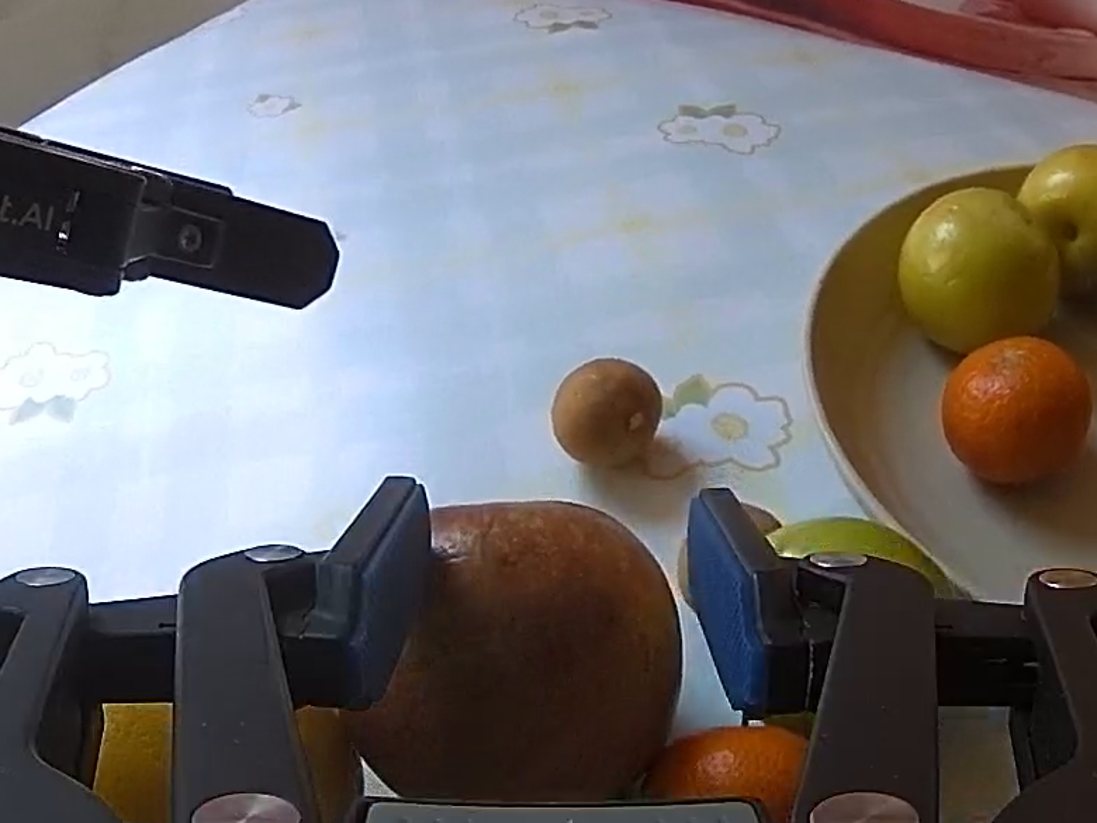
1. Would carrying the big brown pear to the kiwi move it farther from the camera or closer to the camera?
farther
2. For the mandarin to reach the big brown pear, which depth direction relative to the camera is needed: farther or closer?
closer
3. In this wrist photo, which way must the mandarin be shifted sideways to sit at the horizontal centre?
left
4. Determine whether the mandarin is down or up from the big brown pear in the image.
up
